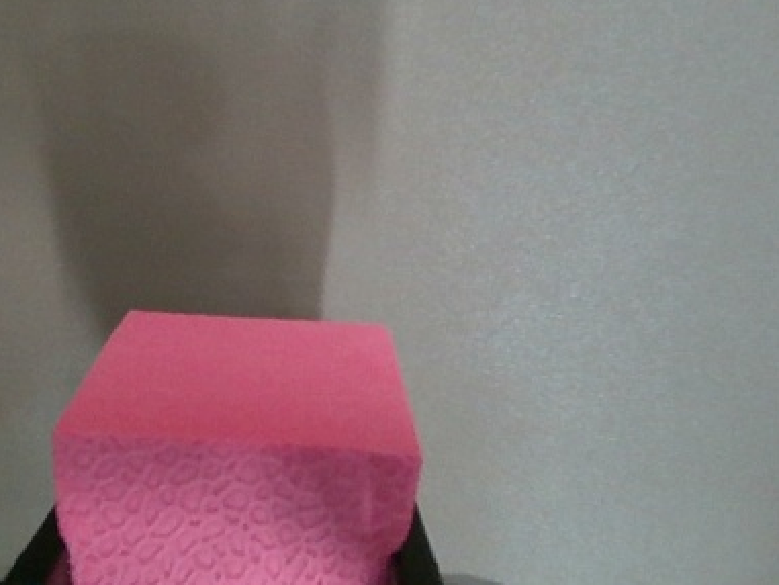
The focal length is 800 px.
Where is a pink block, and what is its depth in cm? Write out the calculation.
Pixel: (238, 461)
Opposite edges: (60, 525), (407, 525)
Size in pixels = 407 - 60 = 347 px
Physical size: about 5.6 cm
Depth = focal length * physical size / size in pixels = 800 * 5.6 / 347 = 12.9 cm
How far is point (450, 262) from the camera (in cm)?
21.9
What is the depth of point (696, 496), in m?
0.237
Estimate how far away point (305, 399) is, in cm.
13.9
